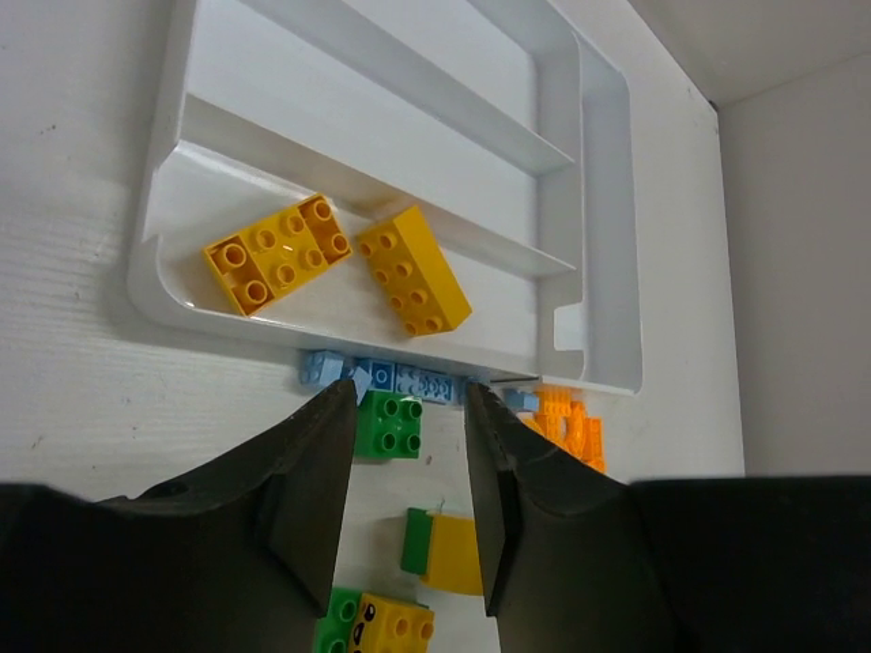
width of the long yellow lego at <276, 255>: 3.1 centimetres
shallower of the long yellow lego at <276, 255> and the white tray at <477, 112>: the long yellow lego
